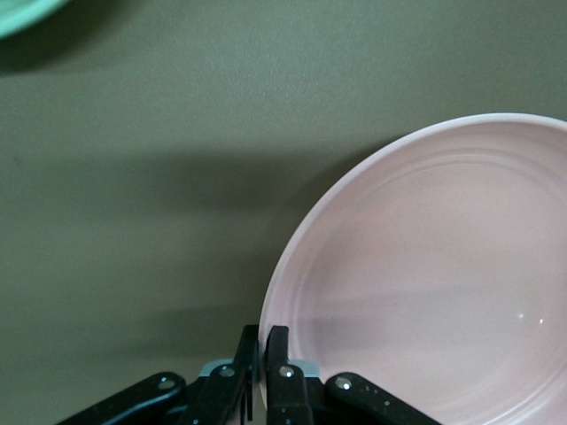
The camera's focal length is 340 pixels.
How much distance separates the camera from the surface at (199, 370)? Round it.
About 18 centimetres.

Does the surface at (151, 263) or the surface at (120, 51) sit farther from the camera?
the surface at (151, 263)

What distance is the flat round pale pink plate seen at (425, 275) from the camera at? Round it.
It's 17 centimetres away.

